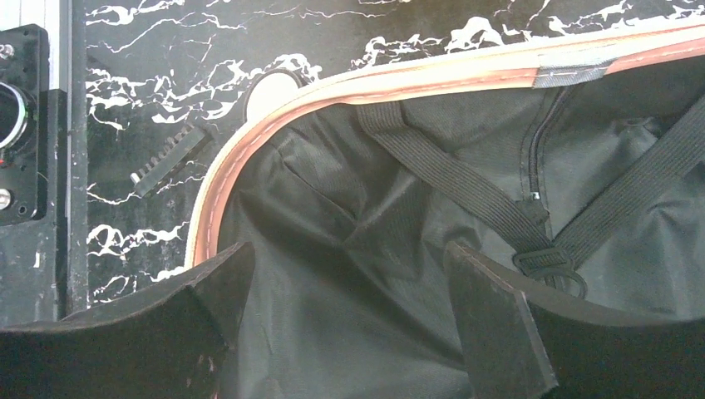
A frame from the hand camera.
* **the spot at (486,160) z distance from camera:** 23.5 centimetres
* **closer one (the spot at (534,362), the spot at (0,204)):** the spot at (534,362)
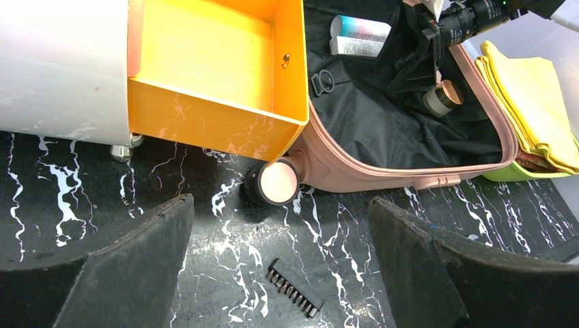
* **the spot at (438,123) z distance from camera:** 55.3 centimetres
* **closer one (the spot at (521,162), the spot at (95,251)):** the spot at (95,251)
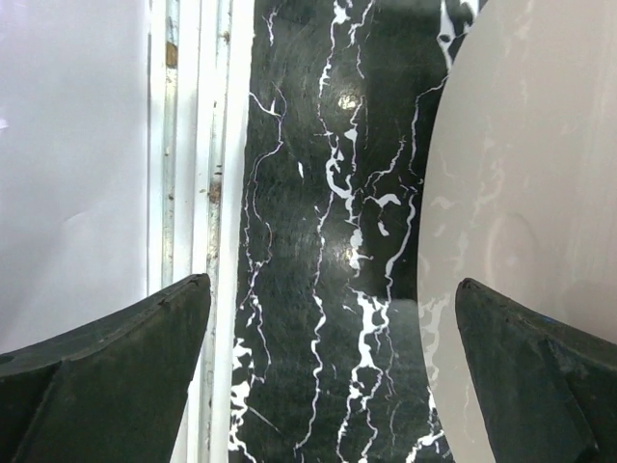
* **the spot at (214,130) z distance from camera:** 28.1 centimetres
